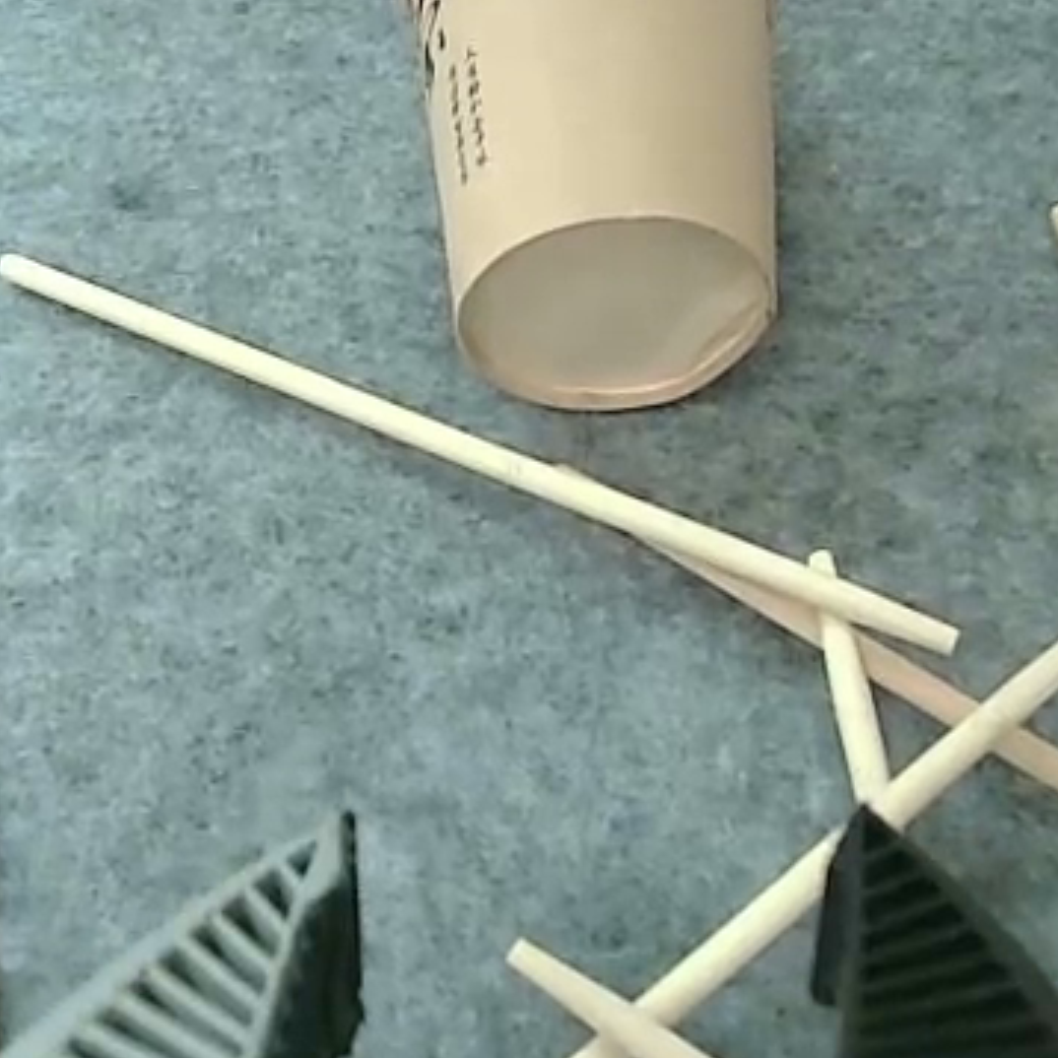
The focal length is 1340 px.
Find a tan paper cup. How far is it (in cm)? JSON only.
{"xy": [595, 48], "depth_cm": 17.7}
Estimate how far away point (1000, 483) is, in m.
0.207
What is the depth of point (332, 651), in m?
0.193
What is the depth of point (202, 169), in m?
0.227
